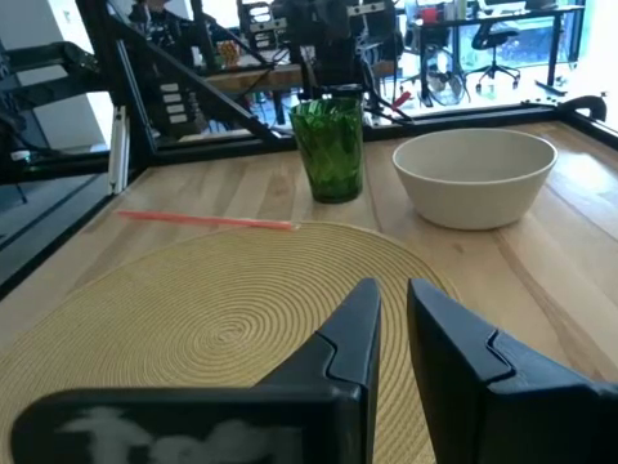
In 3D, how far are the fingertips from the white bowl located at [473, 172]? [millimeters]

Looks like 432 millimetres.

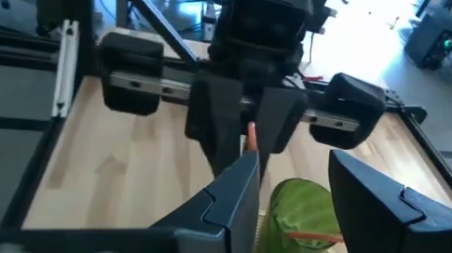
In 3D, how far are the fingertips from the cup located at [294, 206]? [millimeters]

Looks like 277 millimetres.

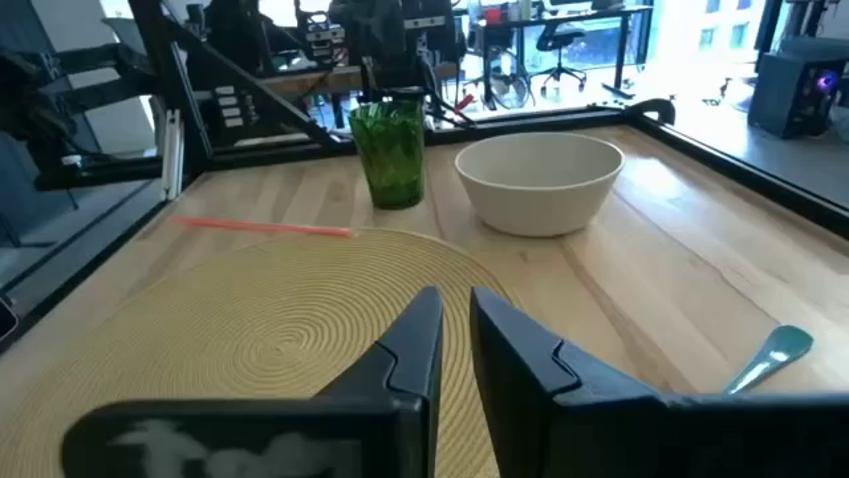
In 3D, how far are the fingertips from the white bowl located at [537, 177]? [millimeters]

Looks like 432 millimetres.

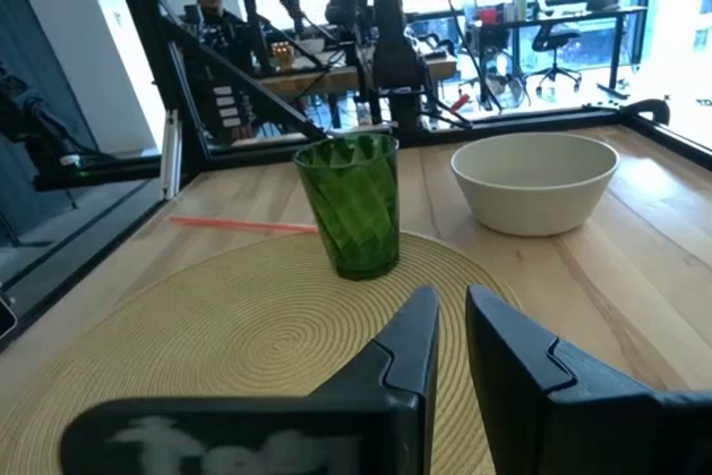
In 3D, how far are the fingertips from the green cup? [millimeters]

Looks like 247 millimetres.

